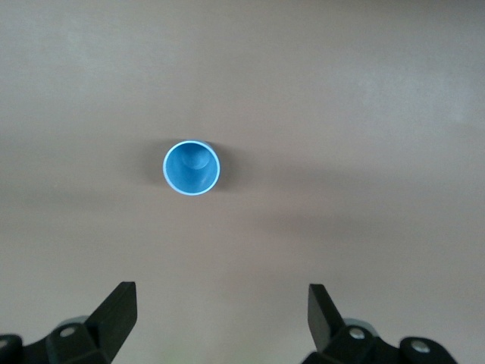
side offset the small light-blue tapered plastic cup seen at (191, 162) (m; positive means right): -0.08
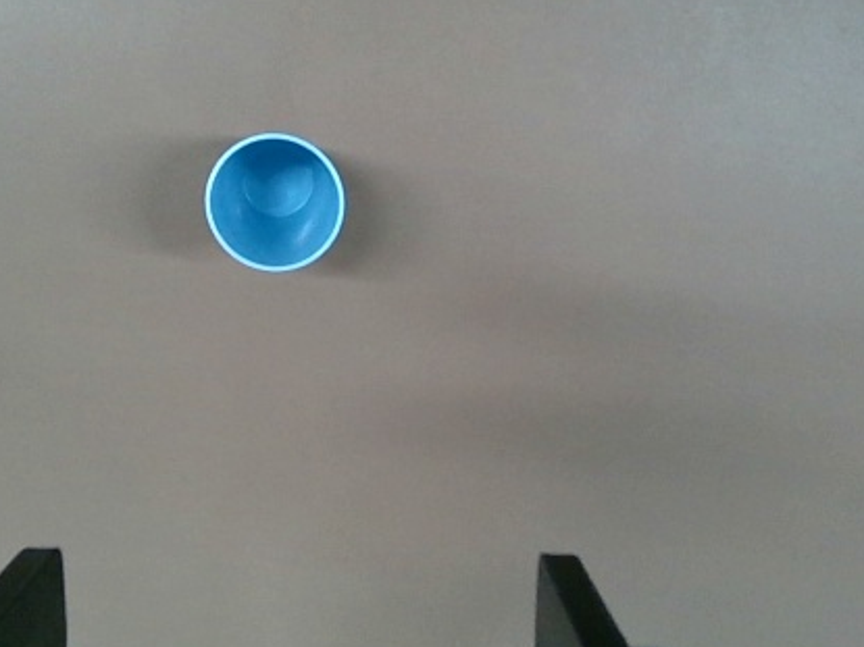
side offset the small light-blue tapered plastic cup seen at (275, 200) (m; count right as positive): -0.04
